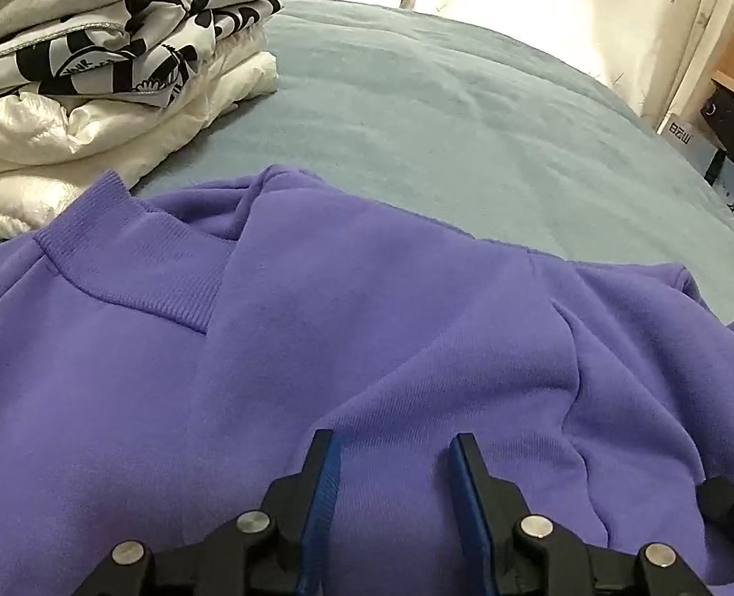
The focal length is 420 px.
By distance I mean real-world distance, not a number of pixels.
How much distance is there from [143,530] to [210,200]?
13.8 centimetres

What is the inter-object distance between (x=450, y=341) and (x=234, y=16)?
0.278 m

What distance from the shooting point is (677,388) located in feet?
0.467

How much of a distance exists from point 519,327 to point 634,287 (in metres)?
0.082

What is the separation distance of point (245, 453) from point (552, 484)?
3.48 inches

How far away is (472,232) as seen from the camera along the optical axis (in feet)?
0.851

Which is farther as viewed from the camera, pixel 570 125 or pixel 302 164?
pixel 570 125

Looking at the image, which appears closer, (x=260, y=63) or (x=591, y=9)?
(x=260, y=63)

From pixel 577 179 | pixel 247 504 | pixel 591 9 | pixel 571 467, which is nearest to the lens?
pixel 247 504

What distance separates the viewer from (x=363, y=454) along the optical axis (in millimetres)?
105

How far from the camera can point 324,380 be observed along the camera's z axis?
11.5cm

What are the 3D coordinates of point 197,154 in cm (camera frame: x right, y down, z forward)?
(-11.9, -10.3, 26.6)

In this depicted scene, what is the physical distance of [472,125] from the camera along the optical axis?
15.45 inches

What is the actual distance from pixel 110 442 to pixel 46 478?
2.6cm

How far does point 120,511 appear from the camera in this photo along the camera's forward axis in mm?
86

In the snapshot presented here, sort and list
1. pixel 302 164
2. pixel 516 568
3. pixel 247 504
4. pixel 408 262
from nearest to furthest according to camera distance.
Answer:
1. pixel 516 568
2. pixel 247 504
3. pixel 408 262
4. pixel 302 164

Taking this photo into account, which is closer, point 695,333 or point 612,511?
point 612,511

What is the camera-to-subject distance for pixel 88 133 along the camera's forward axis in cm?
16.7

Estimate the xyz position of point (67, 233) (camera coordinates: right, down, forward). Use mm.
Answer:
(-123, -30, 139)

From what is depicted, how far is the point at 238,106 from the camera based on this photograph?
0.326 meters

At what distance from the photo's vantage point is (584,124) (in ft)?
1.684

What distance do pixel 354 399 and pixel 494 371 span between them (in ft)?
0.143

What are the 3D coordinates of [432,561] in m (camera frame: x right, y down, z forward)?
(0.016, 0.064, 0.087)
